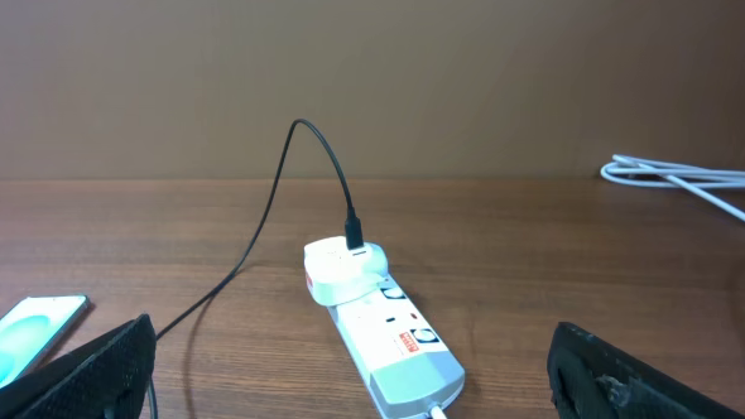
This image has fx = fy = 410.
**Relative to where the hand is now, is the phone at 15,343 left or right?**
Left

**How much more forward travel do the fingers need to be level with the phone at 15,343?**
Approximately 18.3 centimetres

